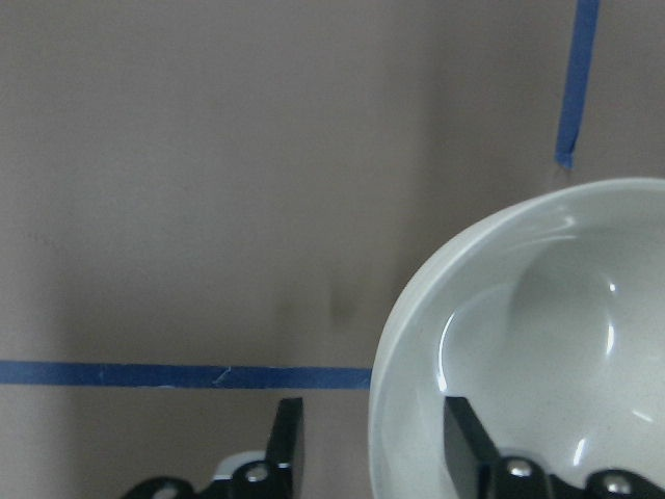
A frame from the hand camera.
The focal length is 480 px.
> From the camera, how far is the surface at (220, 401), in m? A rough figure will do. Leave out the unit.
0.21
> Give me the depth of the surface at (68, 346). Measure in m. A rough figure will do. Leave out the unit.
0.20
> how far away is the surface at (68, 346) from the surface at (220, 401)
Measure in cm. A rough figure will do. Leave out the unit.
7
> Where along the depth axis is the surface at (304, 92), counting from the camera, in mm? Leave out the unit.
194
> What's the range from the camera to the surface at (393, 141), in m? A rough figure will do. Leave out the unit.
0.20
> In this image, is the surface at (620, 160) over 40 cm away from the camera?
No
